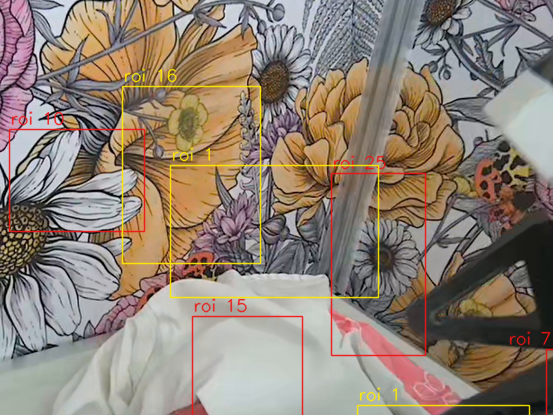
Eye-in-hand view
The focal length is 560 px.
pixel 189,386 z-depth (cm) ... 41.1
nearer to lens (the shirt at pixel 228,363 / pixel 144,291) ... shirt at pixel 228,363
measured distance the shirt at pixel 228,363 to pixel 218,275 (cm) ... 39.6
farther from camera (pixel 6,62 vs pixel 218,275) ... pixel 218,275
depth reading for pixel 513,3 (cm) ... 76.6
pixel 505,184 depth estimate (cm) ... 79.3
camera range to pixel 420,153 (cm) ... 87.6
